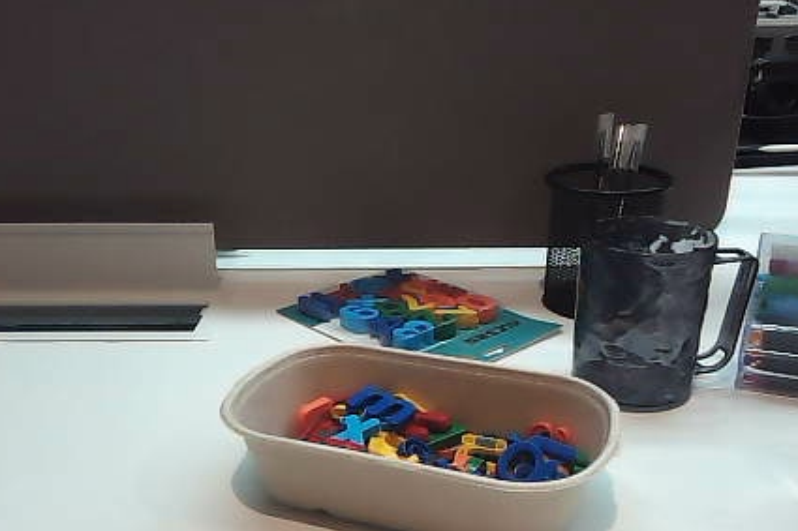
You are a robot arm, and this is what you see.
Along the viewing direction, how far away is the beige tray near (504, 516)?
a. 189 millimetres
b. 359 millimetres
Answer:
b
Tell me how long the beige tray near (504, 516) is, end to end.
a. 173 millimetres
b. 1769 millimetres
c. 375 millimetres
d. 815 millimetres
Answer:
a
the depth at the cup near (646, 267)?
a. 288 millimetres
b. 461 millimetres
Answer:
b
